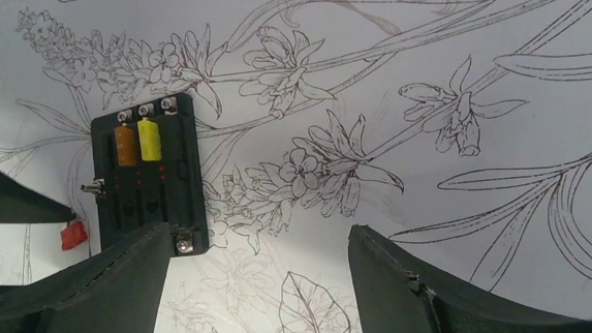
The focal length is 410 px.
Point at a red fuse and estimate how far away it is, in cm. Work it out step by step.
Position in the image: (73, 234)
Opposite edges: (62, 240), (85, 229)
Apparent size = √((85 − 62)² + (240 − 229)²) = 25 px
Real size ≈ 1.5 cm
Distance from the camera = focal length × real size / apparent size = 410 × 1.5 / 25 = 24.6 cm
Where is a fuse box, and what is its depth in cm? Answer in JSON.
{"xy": [148, 177], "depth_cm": 20.3}
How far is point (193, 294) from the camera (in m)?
0.214
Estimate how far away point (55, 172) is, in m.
0.260
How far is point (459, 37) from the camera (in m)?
0.165
